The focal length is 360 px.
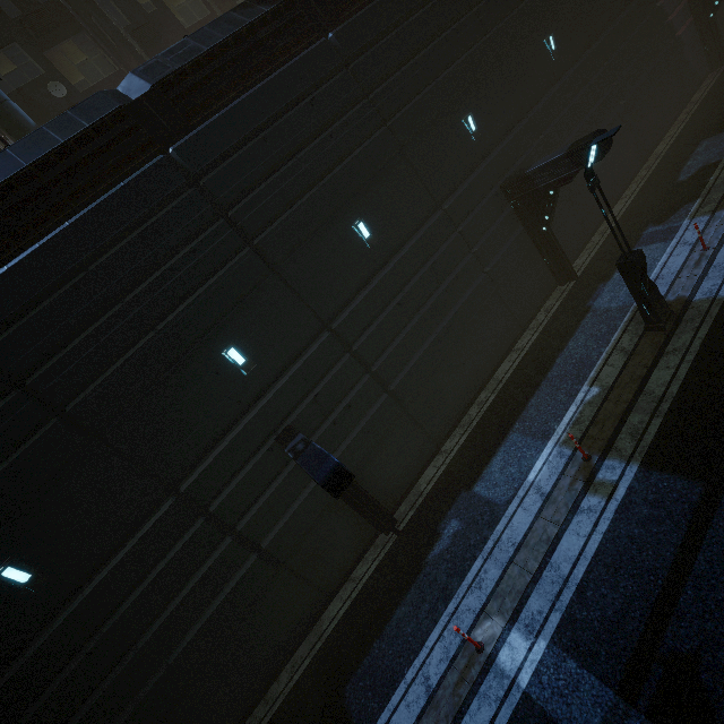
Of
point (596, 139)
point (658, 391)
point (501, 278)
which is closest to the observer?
point (596, 139)

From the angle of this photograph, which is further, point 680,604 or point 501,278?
point 501,278

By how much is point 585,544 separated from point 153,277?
11.5m

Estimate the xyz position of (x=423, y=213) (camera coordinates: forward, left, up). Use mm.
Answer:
(12398, -2112, 5095)

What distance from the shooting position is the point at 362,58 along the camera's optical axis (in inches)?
432

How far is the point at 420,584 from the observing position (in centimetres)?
962

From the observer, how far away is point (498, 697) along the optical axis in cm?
684

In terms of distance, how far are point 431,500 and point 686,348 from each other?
26.4ft

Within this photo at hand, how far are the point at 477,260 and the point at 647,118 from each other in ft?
45.4

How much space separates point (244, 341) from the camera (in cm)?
995

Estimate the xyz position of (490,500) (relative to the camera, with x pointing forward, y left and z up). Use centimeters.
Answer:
(1002, -356, -384)

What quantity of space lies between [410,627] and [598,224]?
17915 mm

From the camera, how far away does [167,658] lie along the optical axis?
30.5 ft

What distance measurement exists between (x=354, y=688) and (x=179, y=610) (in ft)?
15.7

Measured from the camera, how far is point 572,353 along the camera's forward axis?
11938 millimetres

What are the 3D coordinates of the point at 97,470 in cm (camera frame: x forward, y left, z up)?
(858, 626, -256)

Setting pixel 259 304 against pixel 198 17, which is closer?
pixel 259 304

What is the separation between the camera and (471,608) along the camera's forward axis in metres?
8.33

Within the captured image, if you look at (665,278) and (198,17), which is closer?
(665,278)

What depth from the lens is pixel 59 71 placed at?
50.8 feet

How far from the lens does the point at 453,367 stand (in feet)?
43.3

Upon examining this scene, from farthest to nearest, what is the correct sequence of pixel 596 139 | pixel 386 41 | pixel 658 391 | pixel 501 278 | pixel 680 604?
pixel 501 278 > pixel 386 41 > pixel 658 391 > pixel 596 139 > pixel 680 604

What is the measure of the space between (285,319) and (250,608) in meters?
8.26
